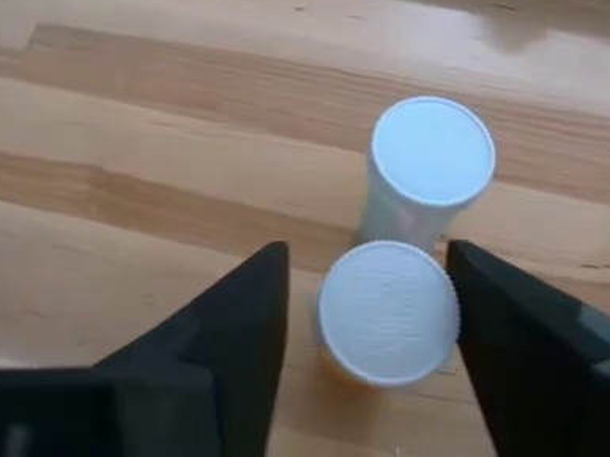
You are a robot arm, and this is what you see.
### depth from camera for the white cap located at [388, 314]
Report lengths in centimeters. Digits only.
9.0

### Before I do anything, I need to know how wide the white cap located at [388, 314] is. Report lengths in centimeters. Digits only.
2.5

